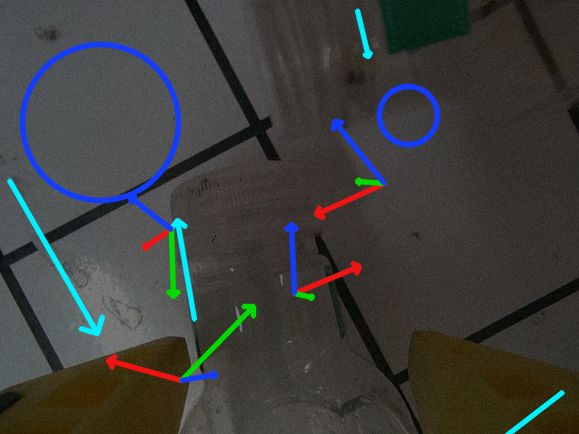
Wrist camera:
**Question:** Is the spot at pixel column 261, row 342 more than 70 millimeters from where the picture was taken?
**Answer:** Yes

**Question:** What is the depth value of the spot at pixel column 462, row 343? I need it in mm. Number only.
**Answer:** 80

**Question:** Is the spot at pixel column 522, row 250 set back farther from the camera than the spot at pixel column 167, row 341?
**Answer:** Yes

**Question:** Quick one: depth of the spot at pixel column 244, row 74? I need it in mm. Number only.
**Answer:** 123

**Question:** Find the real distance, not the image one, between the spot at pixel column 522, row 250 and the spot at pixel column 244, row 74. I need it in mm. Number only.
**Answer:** 115

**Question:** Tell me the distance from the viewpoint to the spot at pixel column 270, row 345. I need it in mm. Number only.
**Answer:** 96

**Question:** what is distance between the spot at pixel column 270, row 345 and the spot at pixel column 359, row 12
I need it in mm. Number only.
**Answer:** 87

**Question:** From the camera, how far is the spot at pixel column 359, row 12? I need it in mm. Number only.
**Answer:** 84

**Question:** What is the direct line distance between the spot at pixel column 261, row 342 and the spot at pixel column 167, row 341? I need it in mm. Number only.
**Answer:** 24

